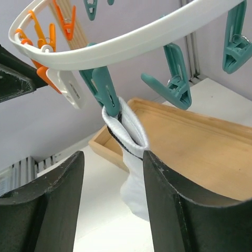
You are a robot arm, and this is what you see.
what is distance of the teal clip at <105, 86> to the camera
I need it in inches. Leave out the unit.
6.2
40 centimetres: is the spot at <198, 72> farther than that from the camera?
Yes.
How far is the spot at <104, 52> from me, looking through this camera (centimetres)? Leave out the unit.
13.5
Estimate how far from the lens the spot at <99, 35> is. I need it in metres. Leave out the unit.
0.630
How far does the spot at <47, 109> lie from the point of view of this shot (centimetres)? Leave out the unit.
69.9
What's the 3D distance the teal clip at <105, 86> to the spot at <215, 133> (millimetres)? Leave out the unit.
486
